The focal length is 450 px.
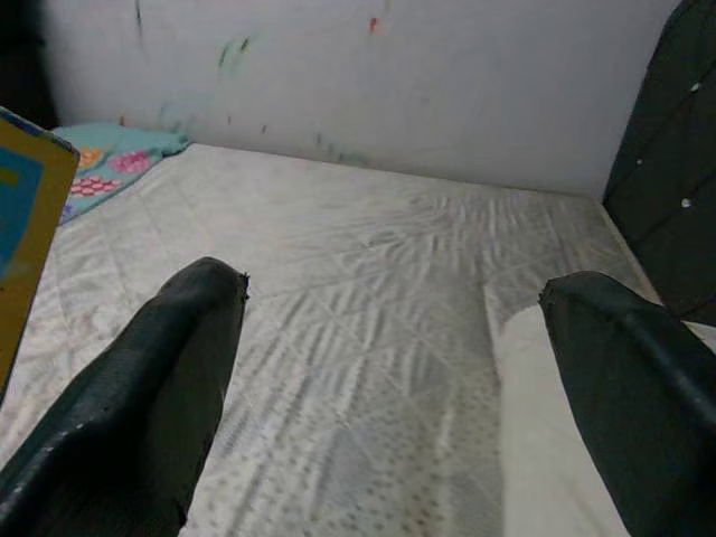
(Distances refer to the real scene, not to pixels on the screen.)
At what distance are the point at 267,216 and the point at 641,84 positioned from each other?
946mm

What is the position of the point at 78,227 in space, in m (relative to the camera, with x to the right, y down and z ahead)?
(-0.586, -0.079, 0.960)

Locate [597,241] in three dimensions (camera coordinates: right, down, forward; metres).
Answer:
(0.542, -0.054, 1.025)

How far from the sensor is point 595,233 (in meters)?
1.057

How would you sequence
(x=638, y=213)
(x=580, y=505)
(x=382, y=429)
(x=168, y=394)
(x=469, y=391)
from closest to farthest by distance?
1. (x=168, y=394)
2. (x=580, y=505)
3. (x=382, y=429)
4. (x=469, y=391)
5. (x=638, y=213)

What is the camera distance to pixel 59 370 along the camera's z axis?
614 millimetres

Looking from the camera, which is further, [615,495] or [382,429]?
[382,429]

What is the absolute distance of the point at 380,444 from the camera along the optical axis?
54.6 centimetres

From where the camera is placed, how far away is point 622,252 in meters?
0.983

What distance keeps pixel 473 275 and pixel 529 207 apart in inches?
15.55

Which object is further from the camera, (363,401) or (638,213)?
(638,213)

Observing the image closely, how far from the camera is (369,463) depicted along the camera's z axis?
52.3cm

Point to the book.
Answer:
(22, 223)

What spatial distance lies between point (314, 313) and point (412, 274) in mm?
221

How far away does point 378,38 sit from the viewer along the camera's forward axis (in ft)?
4.006

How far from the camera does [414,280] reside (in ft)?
2.815

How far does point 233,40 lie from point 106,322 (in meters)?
0.972

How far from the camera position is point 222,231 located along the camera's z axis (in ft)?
3.200
